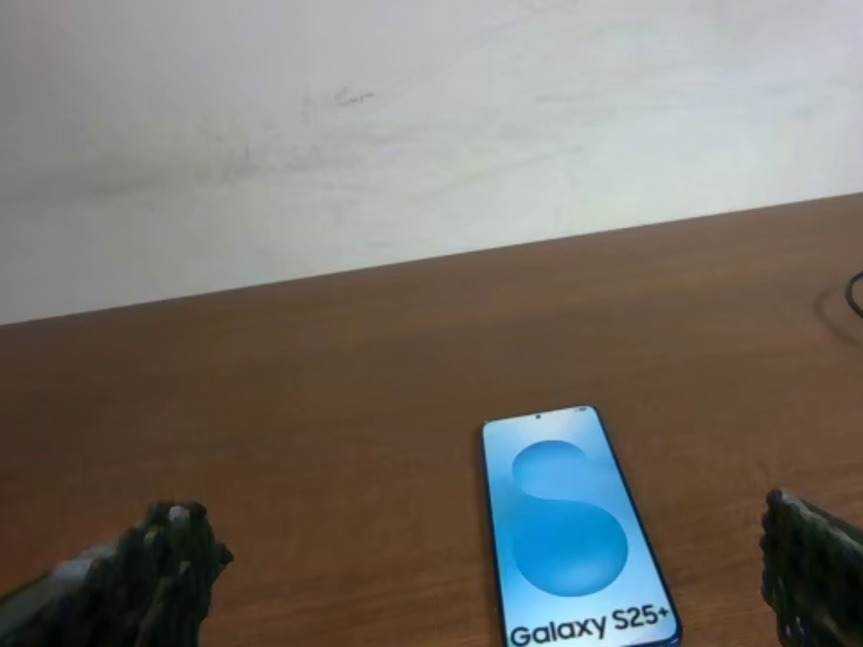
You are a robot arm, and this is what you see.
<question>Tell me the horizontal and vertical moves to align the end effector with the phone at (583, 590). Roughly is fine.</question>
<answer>right by 2 inches, down by 6 inches</answer>
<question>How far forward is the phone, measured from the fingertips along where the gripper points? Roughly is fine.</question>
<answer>5 inches</answer>
